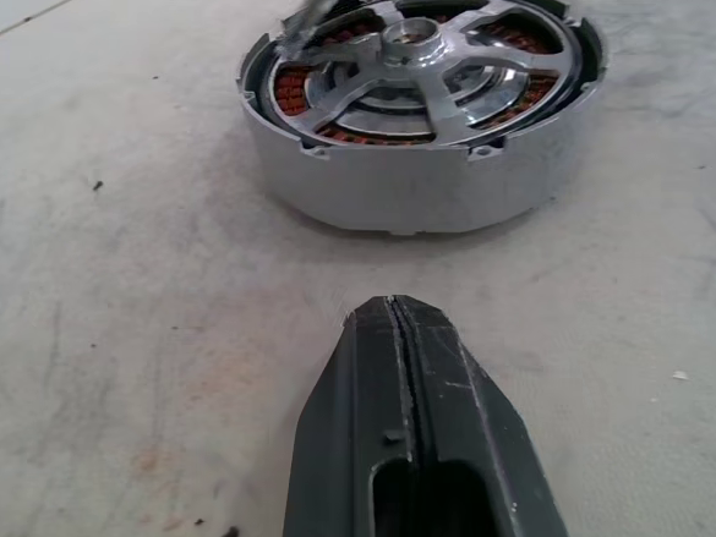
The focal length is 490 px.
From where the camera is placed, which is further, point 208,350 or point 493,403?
point 208,350

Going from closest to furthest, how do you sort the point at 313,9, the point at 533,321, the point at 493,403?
the point at 493,403 → the point at 533,321 → the point at 313,9

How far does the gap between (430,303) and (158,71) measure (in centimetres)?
14.5

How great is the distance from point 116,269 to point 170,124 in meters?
0.062

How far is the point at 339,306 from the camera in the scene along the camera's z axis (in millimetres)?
101

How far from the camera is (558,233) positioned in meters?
0.109

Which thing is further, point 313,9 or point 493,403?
point 313,9

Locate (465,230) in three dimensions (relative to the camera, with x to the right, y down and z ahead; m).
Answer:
(0.024, -0.008, 0.108)

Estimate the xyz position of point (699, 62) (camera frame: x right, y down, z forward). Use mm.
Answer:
(102, -62, 145)

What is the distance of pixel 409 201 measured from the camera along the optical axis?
0.104 metres

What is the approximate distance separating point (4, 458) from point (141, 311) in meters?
0.036

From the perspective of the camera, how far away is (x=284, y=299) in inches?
4.09

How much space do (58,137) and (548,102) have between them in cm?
14.9

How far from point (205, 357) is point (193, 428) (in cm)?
1.5

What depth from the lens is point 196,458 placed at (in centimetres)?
8.2

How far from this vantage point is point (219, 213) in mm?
124

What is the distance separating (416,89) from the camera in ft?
0.409

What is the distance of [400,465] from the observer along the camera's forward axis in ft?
0.187

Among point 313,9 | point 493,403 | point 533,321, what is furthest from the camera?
point 313,9

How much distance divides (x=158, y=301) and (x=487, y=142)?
0.080m

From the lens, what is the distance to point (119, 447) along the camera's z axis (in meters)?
0.085

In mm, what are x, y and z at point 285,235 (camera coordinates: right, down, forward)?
(-17, -8, 117)

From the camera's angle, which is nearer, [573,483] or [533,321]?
[573,483]
